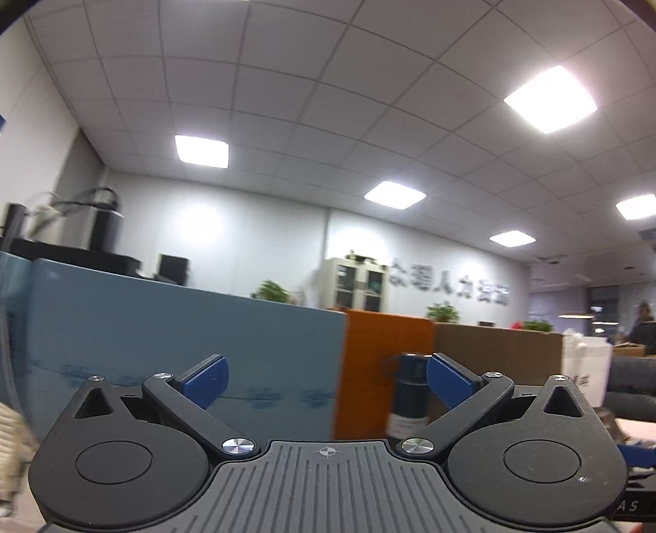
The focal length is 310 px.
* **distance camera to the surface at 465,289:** 15.2 ft
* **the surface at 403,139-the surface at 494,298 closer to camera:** The surface at 403,139
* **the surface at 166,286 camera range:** 1.1 ft
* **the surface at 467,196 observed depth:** 10.8 ft
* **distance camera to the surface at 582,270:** 13.7 ft
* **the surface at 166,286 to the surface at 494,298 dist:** 17.7 ft
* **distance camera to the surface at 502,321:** 15.7 ft
